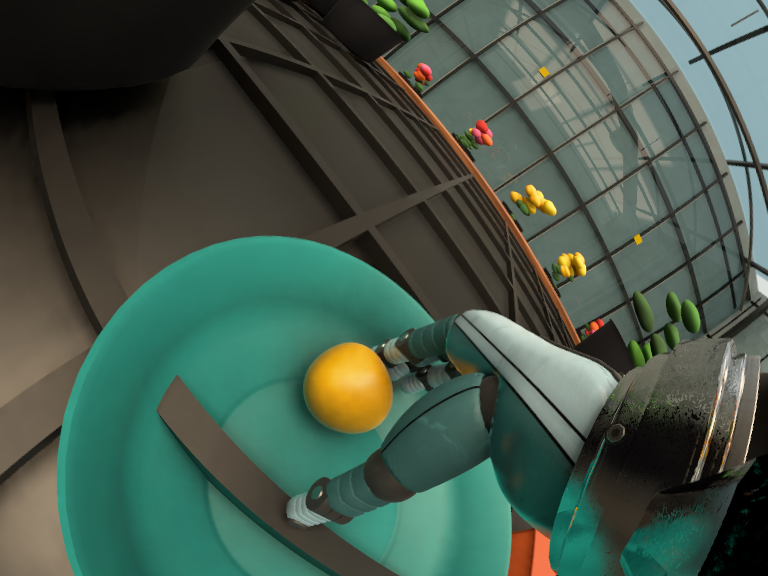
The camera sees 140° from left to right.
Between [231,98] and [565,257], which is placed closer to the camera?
[231,98]

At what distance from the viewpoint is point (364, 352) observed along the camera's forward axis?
0.485ft

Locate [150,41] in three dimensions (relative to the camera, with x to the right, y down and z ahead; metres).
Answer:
(-0.120, -0.127, 0.094)

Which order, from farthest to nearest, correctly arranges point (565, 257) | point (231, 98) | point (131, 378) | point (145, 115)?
1. point (565, 257)
2. point (231, 98)
3. point (145, 115)
4. point (131, 378)

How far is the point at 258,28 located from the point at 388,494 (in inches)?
26.53

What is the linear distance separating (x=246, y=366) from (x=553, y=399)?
0.123 meters

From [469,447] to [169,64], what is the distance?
23.9 centimetres

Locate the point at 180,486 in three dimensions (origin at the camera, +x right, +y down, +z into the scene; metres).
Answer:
(-0.073, 0.071, 0.080)

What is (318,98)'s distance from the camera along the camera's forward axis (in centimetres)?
42.1

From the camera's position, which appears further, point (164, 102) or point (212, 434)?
point (164, 102)

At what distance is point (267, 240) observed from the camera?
0.390 feet

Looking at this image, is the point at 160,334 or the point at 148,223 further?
the point at 148,223

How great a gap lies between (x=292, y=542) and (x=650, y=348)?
3.240ft

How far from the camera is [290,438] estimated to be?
0.439ft

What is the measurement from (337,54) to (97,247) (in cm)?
97.7

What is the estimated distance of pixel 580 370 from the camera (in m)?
0.059

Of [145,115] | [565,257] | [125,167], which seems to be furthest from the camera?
[565,257]

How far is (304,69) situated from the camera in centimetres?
40.7

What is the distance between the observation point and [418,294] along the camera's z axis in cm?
28.4

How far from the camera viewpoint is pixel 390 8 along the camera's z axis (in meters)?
0.791

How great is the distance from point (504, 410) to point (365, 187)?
34.5 centimetres

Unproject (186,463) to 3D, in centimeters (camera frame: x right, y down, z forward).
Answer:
(-7.3, 6.5, 8.8)

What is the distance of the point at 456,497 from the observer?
0.549 ft
